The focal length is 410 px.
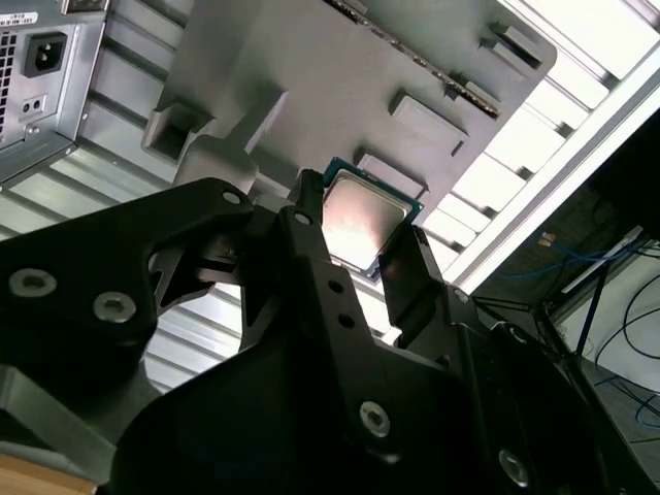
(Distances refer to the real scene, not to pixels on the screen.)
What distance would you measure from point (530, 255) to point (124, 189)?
1318mm

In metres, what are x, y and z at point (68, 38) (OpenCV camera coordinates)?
(-0.166, -0.131, 0.256)

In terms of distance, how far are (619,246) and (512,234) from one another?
876 mm

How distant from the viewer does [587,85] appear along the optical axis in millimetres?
277

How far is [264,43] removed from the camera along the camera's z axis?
266mm

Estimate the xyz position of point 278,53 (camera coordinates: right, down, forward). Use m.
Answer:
(-0.033, -0.127, 0.268)

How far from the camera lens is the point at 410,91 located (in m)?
0.277

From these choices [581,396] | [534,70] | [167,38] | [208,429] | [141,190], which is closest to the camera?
[208,429]

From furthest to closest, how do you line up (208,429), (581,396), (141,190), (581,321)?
(581,321) → (141,190) → (581,396) → (208,429)

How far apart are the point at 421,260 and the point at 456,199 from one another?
0.681 feet

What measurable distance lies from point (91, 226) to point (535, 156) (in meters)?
0.310

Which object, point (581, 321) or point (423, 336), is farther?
point (581, 321)

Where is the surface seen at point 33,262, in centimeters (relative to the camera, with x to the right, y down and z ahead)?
(-4.9, 0.3, 6.6)

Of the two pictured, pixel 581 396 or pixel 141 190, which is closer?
pixel 581 396

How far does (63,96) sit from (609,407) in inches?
82.54

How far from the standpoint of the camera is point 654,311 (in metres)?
1.262

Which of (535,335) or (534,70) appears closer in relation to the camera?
(534,70)

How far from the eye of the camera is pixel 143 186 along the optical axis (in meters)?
0.331

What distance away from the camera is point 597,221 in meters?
1.269

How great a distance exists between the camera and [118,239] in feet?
0.260

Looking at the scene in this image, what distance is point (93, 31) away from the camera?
0.859 feet

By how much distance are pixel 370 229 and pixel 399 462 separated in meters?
0.098

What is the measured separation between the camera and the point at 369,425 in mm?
62
